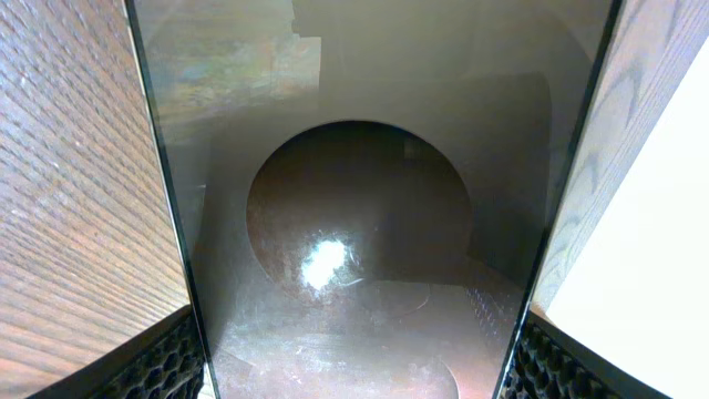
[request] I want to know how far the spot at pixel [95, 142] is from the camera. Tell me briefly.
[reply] 121 millimeters or so.
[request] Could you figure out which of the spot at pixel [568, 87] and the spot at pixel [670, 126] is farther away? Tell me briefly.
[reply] the spot at pixel [670, 126]
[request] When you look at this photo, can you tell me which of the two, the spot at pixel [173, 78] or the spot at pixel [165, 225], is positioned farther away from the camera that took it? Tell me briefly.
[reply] The more distant is the spot at pixel [165, 225].
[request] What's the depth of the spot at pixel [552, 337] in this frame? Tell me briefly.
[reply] Looks like 75 millimeters.
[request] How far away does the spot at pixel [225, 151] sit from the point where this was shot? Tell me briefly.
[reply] Around 69 millimeters.
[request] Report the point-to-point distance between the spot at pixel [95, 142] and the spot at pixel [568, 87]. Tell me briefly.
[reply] ~139 millimeters
